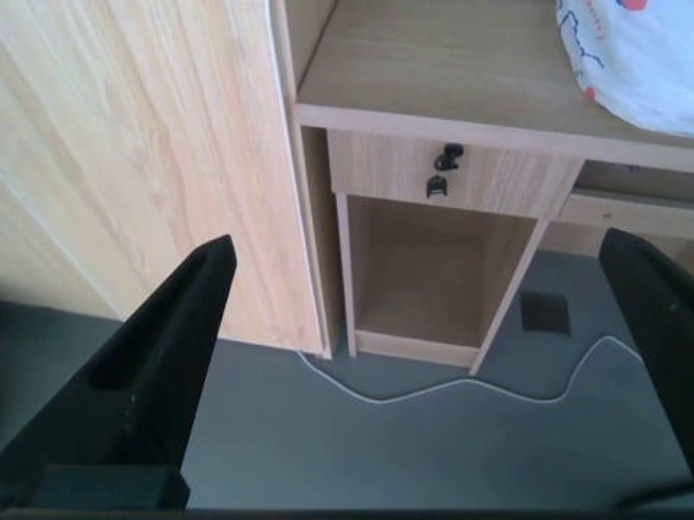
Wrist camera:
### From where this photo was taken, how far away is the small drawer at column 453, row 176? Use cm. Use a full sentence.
The small drawer at column 453, row 176 sits 58.4 cm from the camera.

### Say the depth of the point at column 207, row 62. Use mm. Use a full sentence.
From the viewpoint of this photo, the point at column 207, row 62 is 514 mm away.

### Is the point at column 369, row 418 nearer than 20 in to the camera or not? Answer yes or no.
No.

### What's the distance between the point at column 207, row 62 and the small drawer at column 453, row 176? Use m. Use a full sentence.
Between the point at column 207, row 62 and the small drawer at column 453, row 176, the distance is 0.302 m.

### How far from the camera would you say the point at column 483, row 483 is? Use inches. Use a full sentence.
Seen from the camera, the point at column 483, row 483 lies at a depth of 38.5 in.

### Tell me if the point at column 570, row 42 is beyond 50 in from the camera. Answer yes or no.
No.

